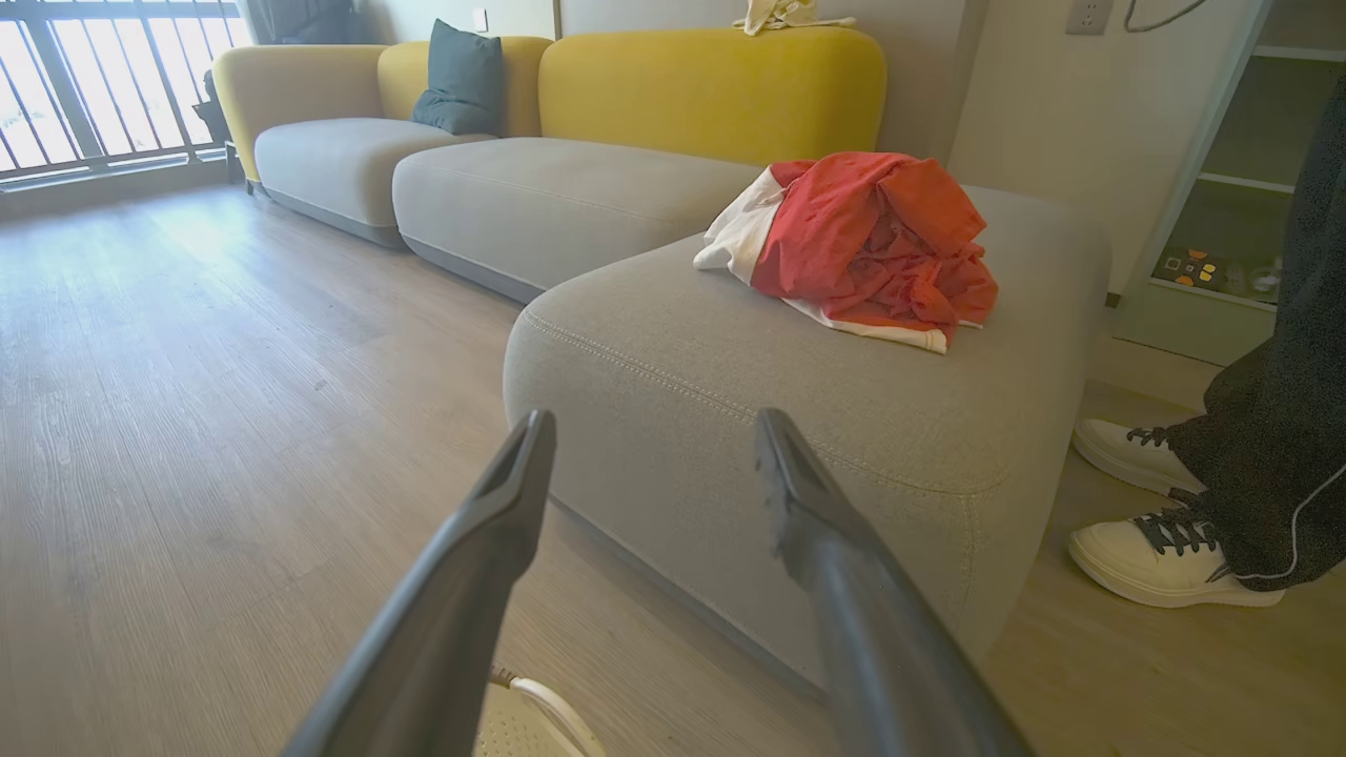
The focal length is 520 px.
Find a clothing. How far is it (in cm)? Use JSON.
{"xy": [848, 232], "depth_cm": 46.9}
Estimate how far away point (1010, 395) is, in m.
0.431
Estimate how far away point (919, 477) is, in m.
0.369
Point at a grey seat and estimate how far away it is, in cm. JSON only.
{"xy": [526, 208], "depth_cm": 116.9}
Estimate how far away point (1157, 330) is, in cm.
125.4
